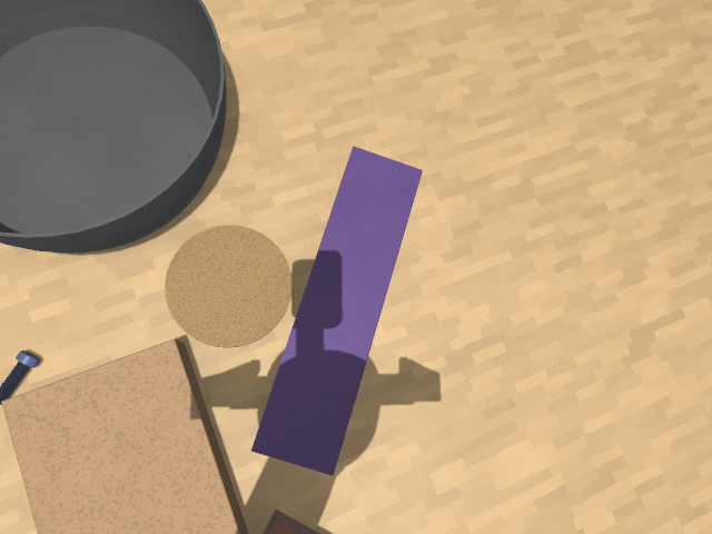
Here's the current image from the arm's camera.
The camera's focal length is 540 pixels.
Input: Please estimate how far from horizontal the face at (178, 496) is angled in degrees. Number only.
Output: 0
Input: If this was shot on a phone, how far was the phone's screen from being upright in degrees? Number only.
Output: 75
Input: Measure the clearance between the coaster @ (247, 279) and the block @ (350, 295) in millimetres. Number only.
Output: 10
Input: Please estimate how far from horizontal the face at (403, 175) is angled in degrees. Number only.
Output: 0
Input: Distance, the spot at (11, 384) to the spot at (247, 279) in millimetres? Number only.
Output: 187
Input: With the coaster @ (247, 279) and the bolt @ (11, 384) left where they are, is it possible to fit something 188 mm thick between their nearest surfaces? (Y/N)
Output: N
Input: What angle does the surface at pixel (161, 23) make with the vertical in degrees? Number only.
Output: 15
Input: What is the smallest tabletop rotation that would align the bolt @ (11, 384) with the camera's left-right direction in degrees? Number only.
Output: 61
